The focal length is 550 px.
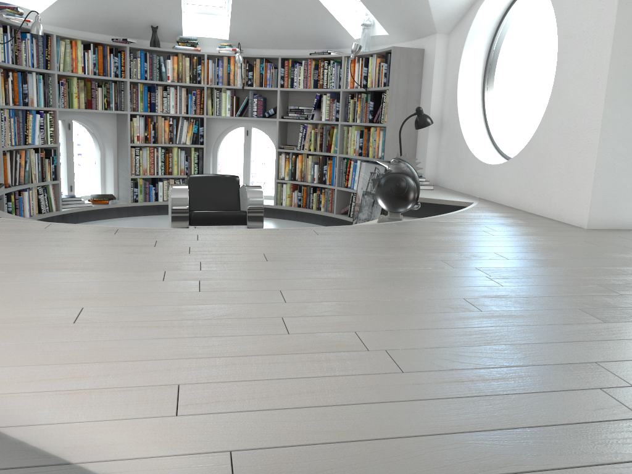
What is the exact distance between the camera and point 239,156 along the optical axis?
3097 centimetres

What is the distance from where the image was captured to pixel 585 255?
8.76 ft

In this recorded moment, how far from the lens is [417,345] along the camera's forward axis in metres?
1.48

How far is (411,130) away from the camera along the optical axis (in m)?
5.72

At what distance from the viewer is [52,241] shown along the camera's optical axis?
2.45m

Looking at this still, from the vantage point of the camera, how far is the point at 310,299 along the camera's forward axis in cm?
182

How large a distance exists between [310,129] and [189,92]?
1.71 meters

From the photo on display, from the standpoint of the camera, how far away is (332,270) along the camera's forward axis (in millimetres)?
2185

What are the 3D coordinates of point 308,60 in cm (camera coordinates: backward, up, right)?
(-665, 194, -9)

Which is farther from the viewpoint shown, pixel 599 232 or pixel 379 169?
pixel 379 169

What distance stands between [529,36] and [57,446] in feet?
104

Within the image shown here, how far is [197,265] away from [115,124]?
5240 mm

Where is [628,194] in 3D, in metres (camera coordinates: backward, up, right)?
(-3.45, 0.16, 1.97)

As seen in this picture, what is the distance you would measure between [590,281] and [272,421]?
1650 mm

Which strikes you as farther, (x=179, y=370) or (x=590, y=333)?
(x=590, y=333)

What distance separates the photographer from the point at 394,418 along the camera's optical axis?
3.63 ft

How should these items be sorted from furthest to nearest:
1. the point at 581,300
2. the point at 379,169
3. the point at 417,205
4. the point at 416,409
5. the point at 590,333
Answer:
the point at 379,169
the point at 417,205
the point at 581,300
the point at 590,333
the point at 416,409

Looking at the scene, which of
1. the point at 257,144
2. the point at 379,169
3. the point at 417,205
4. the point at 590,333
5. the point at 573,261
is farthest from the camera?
the point at 257,144

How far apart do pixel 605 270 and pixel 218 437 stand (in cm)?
201

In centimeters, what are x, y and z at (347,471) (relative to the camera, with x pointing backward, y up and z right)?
(-93, -43, 5)

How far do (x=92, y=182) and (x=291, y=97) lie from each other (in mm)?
21078

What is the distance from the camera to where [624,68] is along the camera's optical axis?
3.28 metres

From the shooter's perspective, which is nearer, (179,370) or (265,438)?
(265,438)
